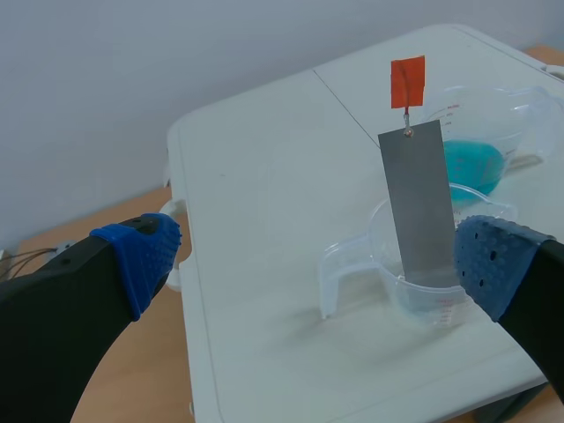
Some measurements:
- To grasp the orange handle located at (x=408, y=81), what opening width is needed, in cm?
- Close to 2.1cm.
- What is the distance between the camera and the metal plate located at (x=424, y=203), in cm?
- 26.1cm from the camera.
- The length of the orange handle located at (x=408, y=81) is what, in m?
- Best guess, 0.031m.
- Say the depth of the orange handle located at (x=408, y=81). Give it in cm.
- That's 22.4cm.
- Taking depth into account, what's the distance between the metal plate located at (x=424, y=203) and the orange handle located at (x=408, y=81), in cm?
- Approximately 9.0cm.
